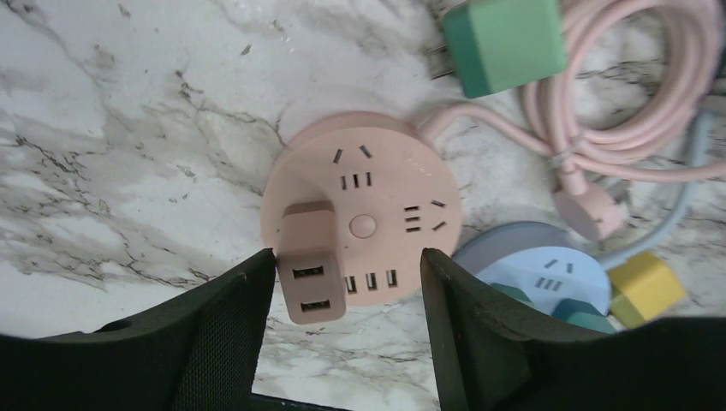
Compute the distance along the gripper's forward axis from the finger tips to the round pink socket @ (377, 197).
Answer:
~2 inches
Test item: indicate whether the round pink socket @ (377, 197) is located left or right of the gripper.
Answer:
right
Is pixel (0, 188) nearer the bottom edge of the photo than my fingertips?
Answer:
no
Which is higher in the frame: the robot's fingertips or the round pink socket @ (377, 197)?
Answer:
the round pink socket @ (377, 197)
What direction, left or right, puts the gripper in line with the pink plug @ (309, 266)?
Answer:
left
